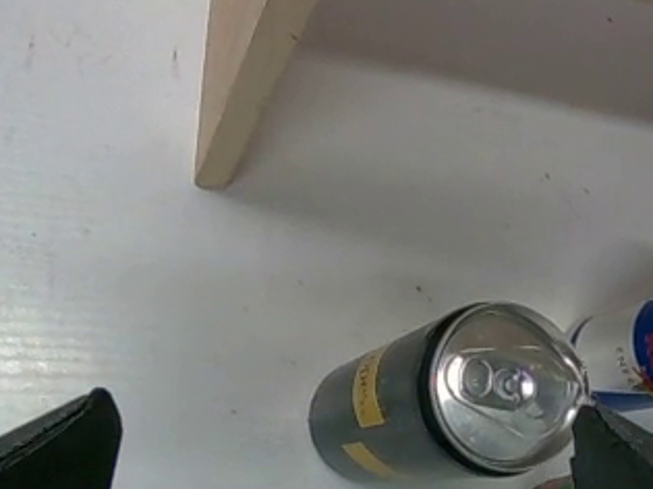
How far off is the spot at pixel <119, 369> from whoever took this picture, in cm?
About 35.5 centimetres
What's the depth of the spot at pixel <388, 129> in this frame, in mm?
About 427 millimetres
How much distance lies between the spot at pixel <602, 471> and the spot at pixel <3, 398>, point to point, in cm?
About 28.0 centimetres
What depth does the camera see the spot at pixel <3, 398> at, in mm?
About 339 millimetres
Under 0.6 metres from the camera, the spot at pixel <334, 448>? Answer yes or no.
Yes
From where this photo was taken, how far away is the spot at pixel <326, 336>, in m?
About 0.387 metres
